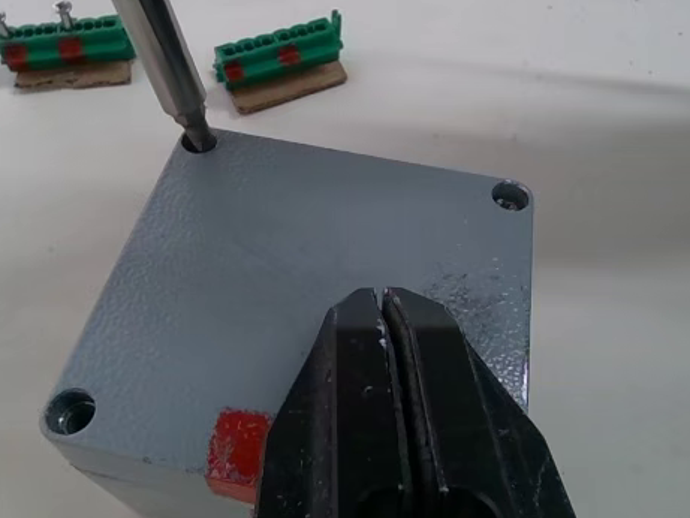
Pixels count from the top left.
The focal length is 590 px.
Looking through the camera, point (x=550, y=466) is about 6.4 centimeters away.
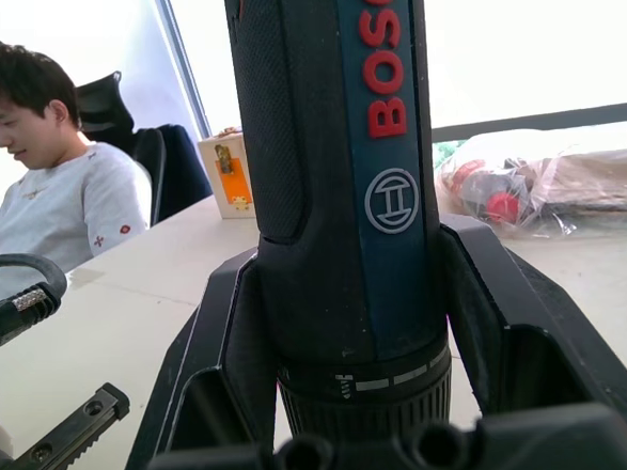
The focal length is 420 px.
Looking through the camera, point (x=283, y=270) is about 7.6 centimeters away.
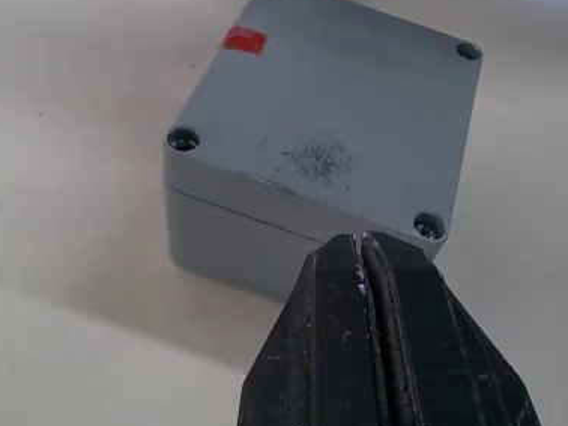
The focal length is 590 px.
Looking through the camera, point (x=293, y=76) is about 16.2 centimeters away.
